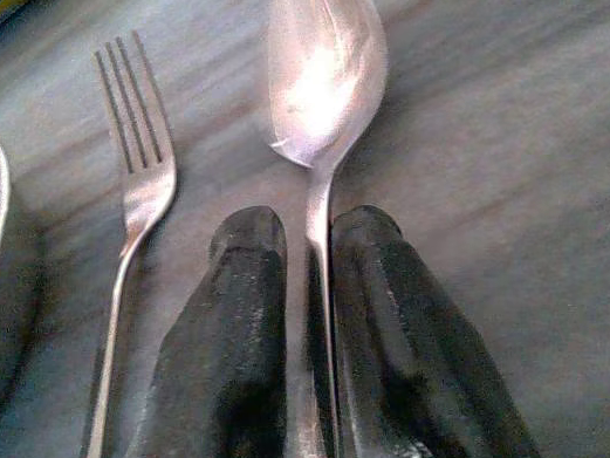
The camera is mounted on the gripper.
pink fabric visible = no
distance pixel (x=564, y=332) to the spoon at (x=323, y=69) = 0.09m
